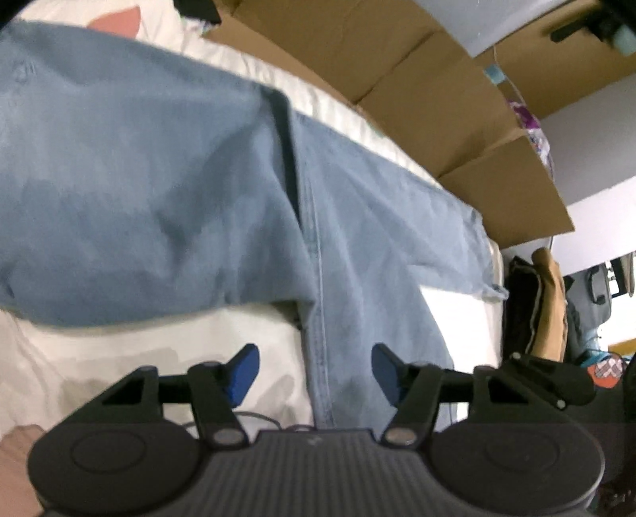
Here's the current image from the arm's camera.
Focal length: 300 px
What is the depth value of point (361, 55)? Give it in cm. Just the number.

35.9

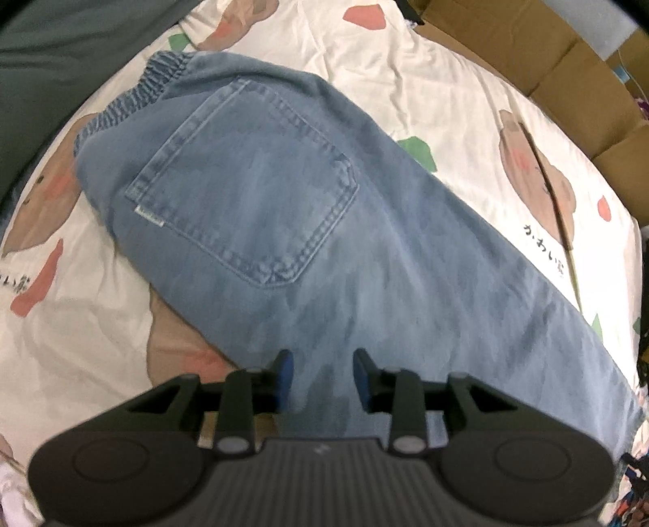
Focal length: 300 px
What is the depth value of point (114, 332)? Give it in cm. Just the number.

16.6

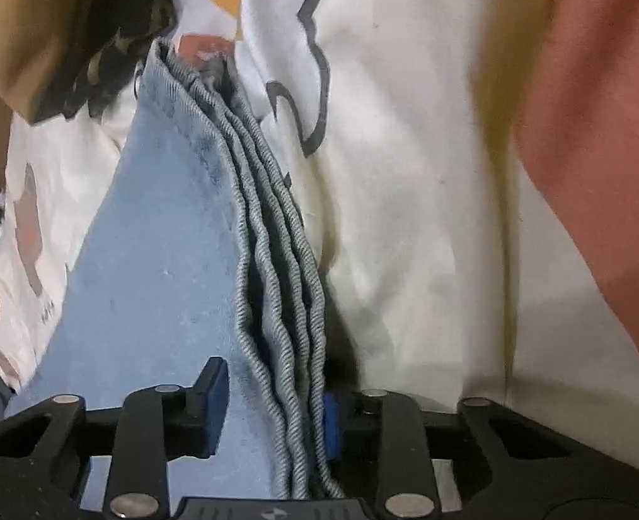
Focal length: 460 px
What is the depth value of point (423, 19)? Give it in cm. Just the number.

8.8

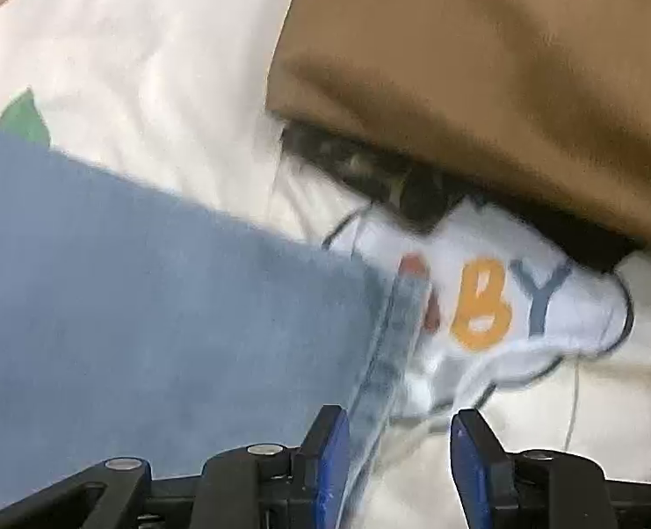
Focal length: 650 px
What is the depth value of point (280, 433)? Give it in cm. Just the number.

29.8

